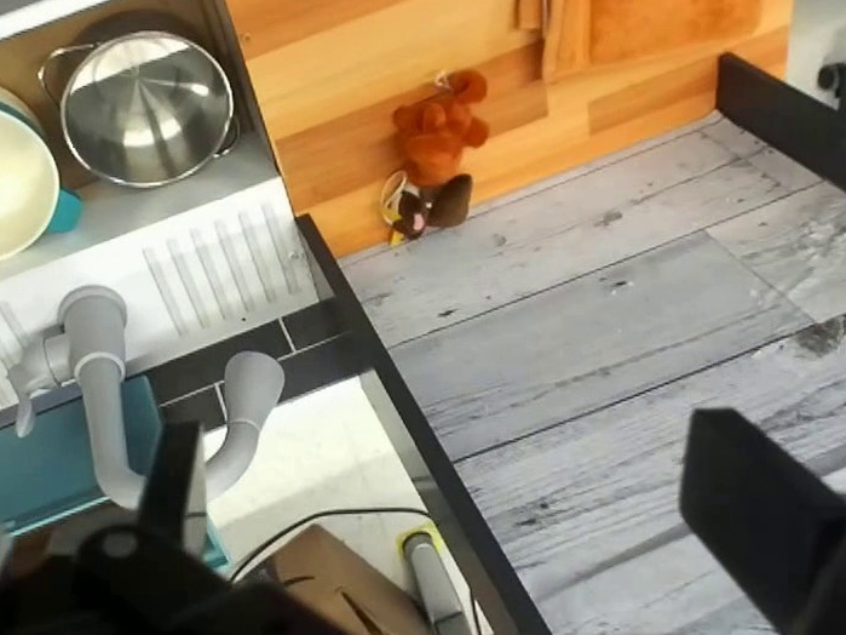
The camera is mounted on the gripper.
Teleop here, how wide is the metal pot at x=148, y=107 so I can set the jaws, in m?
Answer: Approximately 0.124 m.
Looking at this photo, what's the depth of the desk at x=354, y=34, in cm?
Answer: Approximately 58.0 cm.
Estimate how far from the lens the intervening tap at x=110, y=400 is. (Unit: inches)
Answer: I'd estimate 22.7 in.
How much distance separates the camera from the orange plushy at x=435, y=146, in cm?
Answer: About 61.7 cm.
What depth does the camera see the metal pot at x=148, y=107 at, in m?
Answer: Its depth is about 0.640 m.
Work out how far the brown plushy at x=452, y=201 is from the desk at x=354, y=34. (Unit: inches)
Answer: I'd say 5.5 in.
